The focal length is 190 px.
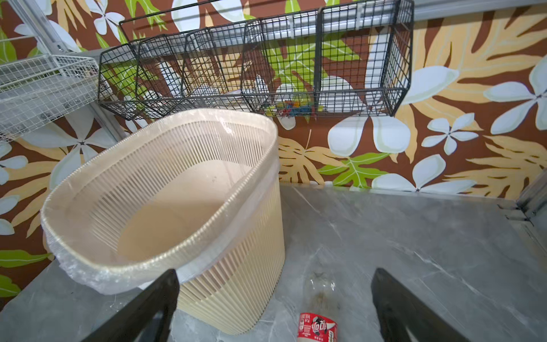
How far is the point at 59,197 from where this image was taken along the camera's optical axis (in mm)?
230

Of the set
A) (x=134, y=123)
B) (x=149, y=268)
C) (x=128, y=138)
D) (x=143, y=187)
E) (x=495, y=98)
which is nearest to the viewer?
(x=149, y=268)

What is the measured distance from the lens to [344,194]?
54.2 centimetres

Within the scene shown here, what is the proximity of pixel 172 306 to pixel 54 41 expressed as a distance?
796mm

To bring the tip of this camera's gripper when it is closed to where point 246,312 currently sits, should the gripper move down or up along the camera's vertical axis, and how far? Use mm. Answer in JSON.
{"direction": "down", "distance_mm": 160}

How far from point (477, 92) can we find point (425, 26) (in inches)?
6.39

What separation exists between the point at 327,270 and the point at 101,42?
76.4 centimetres

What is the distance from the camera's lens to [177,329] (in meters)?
0.369

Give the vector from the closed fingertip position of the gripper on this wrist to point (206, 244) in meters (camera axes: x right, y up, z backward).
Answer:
(-0.055, -0.008, -0.068)

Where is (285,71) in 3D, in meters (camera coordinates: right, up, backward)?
(0.029, 0.206, -0.430)

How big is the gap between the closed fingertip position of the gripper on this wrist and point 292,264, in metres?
0.362

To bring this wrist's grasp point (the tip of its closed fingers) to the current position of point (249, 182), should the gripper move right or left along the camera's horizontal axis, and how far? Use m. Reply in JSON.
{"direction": "left", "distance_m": 0.022}

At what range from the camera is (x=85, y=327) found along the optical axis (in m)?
0.397

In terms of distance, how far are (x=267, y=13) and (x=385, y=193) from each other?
49.4 centimetres

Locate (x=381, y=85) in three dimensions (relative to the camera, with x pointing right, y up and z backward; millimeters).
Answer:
(208, 151, -367)

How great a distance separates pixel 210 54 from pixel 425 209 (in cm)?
62.2

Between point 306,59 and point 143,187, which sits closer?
point 143,187

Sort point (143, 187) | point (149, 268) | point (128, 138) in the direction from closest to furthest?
1. point (149, 268)
2. point (128, 138)
3. point (143, 187)

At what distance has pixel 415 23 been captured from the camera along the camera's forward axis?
32.5 cm

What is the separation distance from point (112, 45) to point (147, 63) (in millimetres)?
103

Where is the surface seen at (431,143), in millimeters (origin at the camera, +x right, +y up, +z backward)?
(365, 57, -442)

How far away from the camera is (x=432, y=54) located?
1.131 ft

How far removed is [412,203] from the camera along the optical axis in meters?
0.488

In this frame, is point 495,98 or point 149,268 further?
point 495,98

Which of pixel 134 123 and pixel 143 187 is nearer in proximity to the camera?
pixel 143 187

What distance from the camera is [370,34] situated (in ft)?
1.146

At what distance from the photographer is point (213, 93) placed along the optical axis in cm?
50.9
